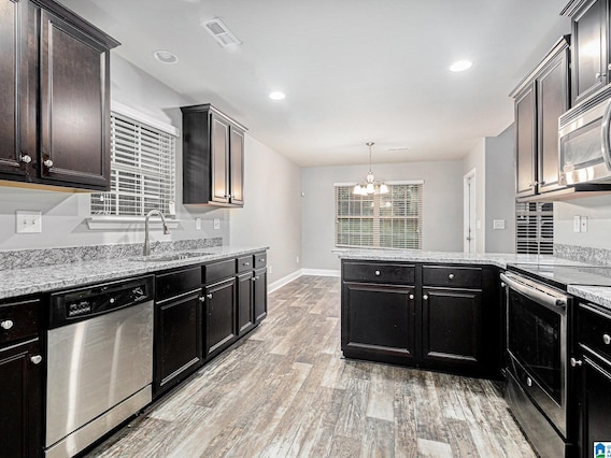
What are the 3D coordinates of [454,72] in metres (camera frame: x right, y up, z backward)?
(1.30, 1.37, -3.07)

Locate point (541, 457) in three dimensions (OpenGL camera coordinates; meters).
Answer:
(1.19, -1.16, -1.80)

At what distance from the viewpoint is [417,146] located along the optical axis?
598 centimetres

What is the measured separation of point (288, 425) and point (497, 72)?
10.7 ft

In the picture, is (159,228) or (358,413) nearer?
(358,413)

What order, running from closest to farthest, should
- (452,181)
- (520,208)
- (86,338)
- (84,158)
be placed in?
1. (86,338)
2. (84,158)
3. (520,208)
4. (452,181)

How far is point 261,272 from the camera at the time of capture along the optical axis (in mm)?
3892

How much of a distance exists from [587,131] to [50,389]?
9.41 feet

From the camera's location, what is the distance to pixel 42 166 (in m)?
1.76

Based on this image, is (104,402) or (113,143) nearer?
(104,402)

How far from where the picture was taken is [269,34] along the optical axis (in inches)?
94.2

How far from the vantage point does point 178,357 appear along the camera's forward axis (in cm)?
243

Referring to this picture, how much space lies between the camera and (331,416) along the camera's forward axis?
2187 millimetres

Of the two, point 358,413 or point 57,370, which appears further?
point 358,413

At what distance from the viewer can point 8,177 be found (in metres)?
1.61

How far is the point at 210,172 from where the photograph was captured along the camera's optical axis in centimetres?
345

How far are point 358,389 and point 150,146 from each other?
2.70m

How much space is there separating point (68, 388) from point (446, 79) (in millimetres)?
3605

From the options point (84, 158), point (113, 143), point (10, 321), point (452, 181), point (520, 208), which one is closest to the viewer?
point (10, 321)

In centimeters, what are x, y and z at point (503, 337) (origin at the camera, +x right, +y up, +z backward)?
(145, -79, -259)

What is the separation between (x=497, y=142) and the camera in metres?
5.27

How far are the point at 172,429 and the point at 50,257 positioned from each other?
130 centimetres

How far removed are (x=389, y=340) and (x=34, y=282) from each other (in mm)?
2480
